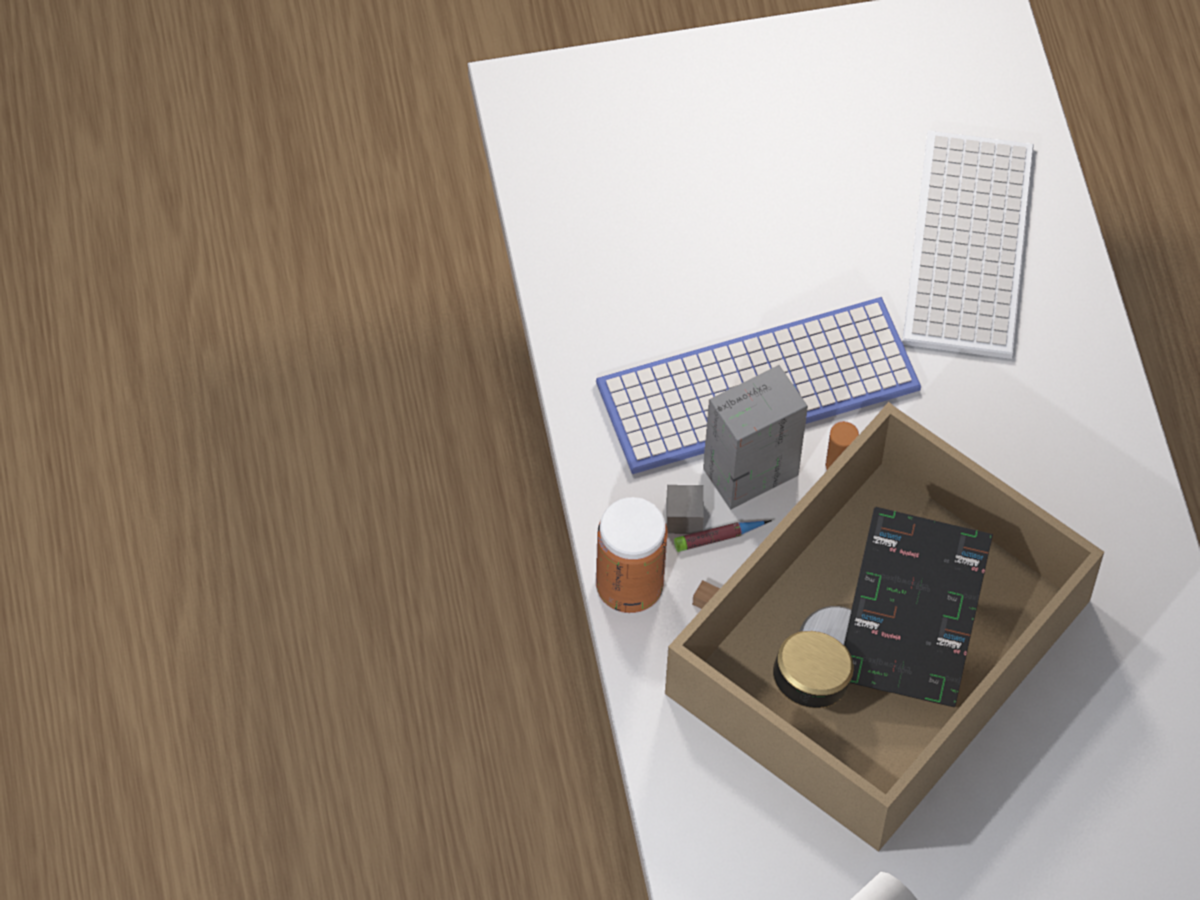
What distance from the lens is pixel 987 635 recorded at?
418.7 cm

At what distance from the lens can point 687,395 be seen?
4318mm

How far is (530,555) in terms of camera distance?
4.998 m

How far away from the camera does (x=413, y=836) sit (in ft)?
15.732

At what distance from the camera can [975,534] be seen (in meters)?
4.136

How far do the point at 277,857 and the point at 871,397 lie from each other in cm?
104.2

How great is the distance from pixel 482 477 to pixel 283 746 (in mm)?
477

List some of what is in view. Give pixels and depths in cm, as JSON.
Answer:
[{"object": "box", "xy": [754, 436], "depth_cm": 413.6}, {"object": "cube", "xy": [684, 509], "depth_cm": 421.6}]

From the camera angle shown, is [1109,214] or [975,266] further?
[1109,214]

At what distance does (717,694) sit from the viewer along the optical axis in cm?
404.6

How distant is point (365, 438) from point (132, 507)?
331 millimetres

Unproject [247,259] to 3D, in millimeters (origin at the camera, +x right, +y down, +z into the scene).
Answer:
(-496, -268, 5221)

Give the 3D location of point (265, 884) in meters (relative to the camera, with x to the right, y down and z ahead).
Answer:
(-0.429, 0.557, 4.759)

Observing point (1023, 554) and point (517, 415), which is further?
point (517, 415)

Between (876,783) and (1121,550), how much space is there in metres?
0.415

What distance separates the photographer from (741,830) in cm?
406.9

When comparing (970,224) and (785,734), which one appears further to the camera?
(970,224)

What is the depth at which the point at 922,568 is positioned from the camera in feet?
13.545
